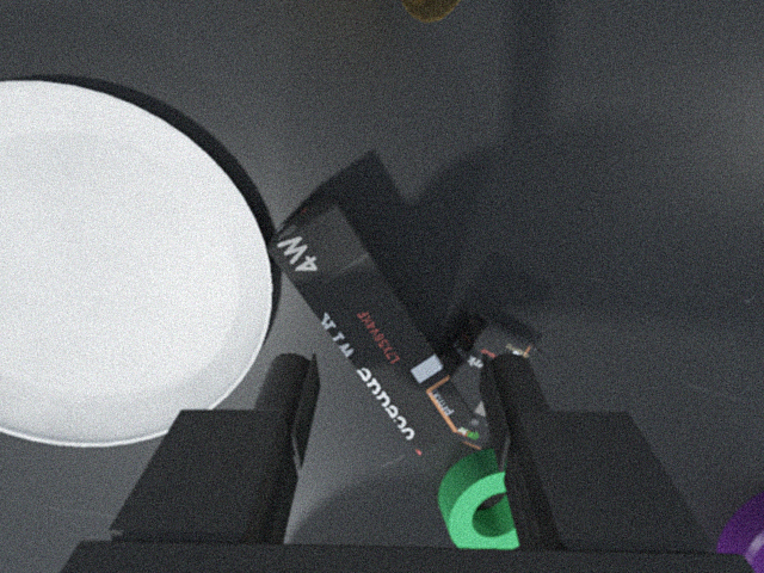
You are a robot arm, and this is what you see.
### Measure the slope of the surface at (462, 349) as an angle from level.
89 degrees.

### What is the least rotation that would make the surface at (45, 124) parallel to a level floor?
21 degrees.

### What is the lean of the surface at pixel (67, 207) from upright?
90 degrees.

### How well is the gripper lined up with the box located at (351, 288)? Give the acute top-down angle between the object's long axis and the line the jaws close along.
59 degrees.

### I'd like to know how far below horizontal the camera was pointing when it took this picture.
71 degrees.

